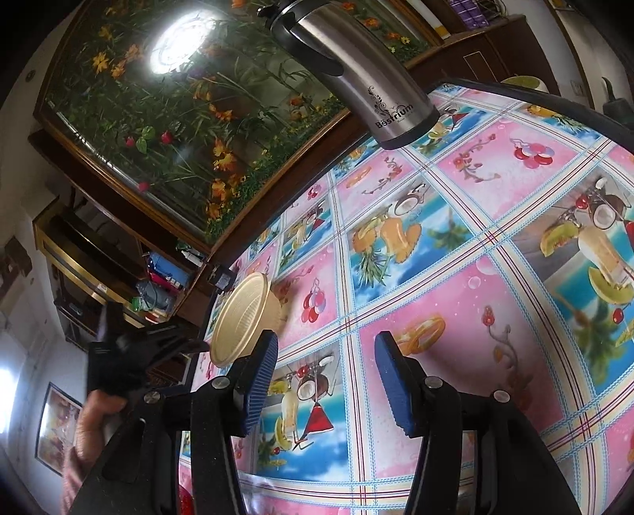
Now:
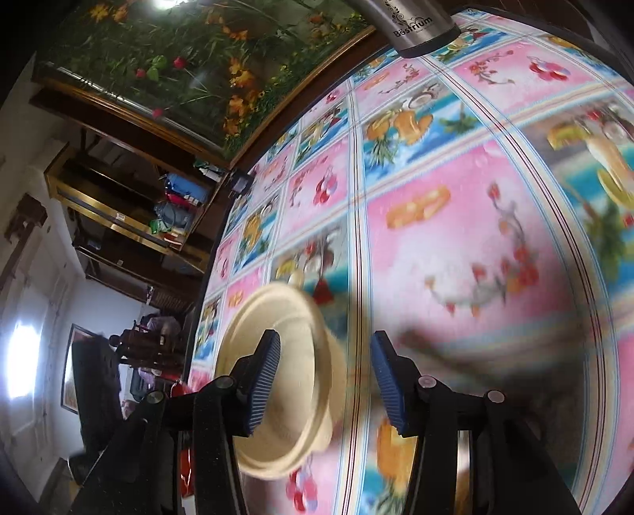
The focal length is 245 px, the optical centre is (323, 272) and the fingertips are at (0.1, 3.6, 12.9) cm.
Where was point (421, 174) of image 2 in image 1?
[413, 299]
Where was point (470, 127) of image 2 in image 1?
[460, 240]
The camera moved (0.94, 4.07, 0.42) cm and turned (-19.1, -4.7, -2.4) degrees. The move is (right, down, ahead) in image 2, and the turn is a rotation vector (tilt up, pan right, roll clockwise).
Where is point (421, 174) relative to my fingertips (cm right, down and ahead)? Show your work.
Match in image 1: (413, 299)
Lens distortion: too large to triangulate
Depth ≈ 16.8 cm
Right of the camera ≈ 7.6 cm
Down from the camera ≈ -7.6 cm
Offset = (right, down, depth) − fingertips = (7.6, -7.6, 16.8) − (0.1, 3.6, 12.9) = (7.5, -11.2, 3.9) cm
Would the fingertips close on that exact spot? no
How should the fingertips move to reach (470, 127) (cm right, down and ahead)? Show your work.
Match in image 1: (460, 240)
Lens distortion: too large to triangulate
Depth ≈ 14.2 cm
Right of the camera ≈ 11.6 cm
Down from the camera ≈ -11.5 cm
Offset = (right, down, depth) − fingertips = (11.6, -11.5, 14.2) − (0.1, 3.6, 12.9) = (11.5, -15.1, 1.3) cm
Would the fingertips close on that exact spot? no
